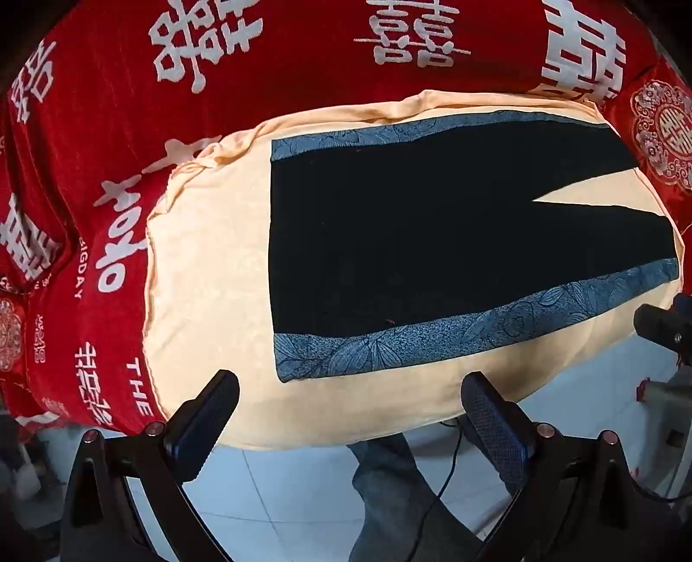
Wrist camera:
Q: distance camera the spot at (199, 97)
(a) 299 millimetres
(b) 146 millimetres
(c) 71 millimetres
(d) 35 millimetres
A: a
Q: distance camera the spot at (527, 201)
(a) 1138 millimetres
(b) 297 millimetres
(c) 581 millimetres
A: b
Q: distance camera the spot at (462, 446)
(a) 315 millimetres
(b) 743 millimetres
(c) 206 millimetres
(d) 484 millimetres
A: b
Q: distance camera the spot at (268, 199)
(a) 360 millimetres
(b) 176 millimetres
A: a
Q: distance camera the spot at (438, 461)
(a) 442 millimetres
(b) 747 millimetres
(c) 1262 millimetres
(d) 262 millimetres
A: b
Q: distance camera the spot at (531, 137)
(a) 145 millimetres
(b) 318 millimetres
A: b
